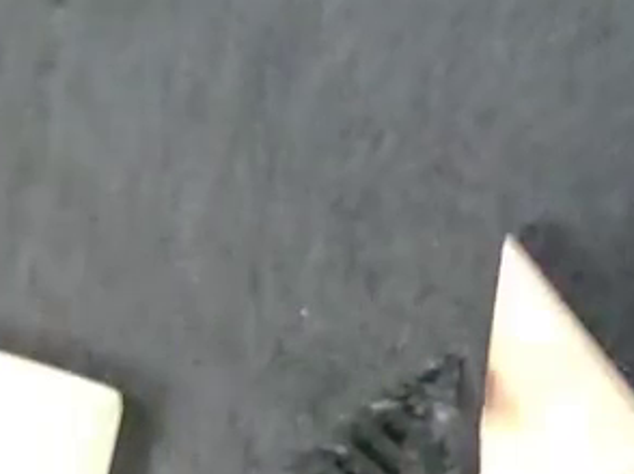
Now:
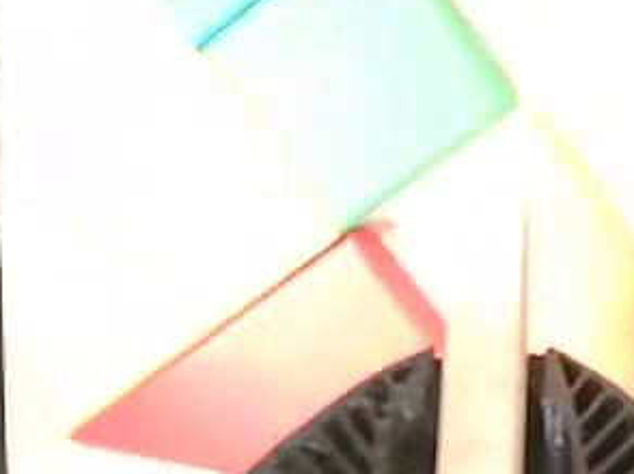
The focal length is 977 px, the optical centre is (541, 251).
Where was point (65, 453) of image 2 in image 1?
out of view
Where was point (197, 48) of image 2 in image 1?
out of view
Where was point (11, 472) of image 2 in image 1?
out of view
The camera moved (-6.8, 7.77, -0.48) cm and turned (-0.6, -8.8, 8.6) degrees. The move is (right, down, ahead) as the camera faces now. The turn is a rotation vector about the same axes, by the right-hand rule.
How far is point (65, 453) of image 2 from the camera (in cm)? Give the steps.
Same point in image 1: out of view, so can't triangulate
Depth by eye ~ 18.4 cm
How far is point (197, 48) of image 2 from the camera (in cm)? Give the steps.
Same point in image 1: out of view, so can't triangulate
Depth by eye ~ 15.6 cm
